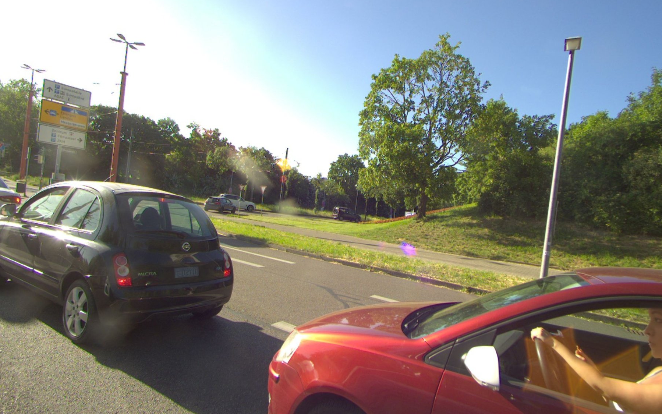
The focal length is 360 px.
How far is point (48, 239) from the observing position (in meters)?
3.82

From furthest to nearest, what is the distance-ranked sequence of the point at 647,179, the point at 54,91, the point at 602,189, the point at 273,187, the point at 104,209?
the point at 273,187 → the point at 54,91 → the point at 602,189 → the point at 647,179 → the point at 104,209

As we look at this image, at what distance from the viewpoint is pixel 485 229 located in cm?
1983

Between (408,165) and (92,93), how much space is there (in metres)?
18.7

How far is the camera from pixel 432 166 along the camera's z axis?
22060mm

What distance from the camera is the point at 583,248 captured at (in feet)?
52.3

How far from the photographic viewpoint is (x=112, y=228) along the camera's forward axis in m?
3.54

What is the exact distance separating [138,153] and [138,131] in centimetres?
425

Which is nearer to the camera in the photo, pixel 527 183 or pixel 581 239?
pixel 581 239

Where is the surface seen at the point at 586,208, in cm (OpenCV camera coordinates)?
(1266, 6, 1802)

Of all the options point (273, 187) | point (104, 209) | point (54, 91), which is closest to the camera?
point (104, 209)

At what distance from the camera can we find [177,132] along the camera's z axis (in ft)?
241

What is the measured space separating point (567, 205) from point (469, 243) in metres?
5.55

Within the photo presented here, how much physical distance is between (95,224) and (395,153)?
16.9 meters

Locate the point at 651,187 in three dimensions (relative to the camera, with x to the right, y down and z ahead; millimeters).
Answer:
(14896, -878, 16946)

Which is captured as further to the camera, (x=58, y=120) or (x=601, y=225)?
(x=58, y=120)

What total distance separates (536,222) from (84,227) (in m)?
20.5

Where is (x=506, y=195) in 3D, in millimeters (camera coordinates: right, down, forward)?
(10053, -597, 20869)

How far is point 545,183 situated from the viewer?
1995cm

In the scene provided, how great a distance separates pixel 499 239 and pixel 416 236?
4.46m

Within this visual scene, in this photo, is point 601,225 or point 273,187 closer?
point 601,225

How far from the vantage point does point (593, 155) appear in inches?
808

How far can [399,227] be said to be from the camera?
24255 mm
